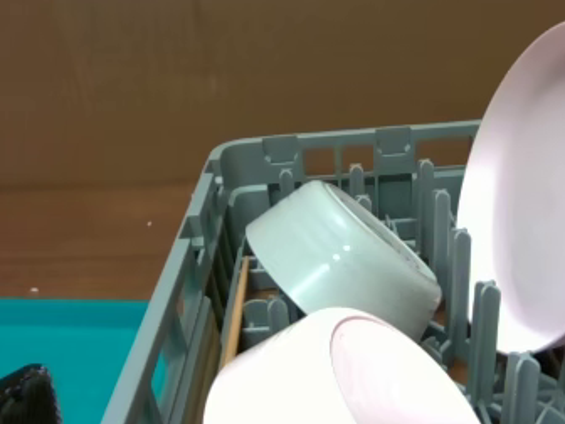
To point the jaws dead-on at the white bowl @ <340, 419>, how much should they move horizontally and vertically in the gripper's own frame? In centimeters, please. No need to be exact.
The gripper should go 1 cm right and 6 cm down.

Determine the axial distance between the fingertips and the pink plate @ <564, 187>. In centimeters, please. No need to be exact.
Still 21 cm.

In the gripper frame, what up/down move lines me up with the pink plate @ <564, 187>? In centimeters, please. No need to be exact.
The gripper's vertical error to the pink plate @ <564, 187>, expressed in its own frame, is 5 cm down.

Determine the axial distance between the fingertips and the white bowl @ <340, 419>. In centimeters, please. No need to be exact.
Still 5 cm.

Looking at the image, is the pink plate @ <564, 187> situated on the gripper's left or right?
Right, no doubt.

